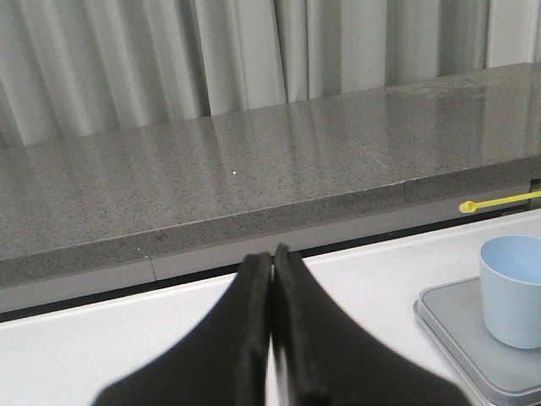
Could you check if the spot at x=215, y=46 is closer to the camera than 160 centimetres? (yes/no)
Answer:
yes
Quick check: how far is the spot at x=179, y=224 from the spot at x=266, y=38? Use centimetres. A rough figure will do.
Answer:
70 centimetres or so.
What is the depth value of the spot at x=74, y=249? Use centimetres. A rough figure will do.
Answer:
I'd estimate 55 centimetres.
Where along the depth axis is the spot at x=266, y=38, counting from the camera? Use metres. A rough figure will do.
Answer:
1.10 metres from the camera.
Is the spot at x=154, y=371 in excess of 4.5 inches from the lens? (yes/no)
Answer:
no
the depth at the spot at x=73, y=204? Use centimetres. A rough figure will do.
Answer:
68 centimetres, roughly.
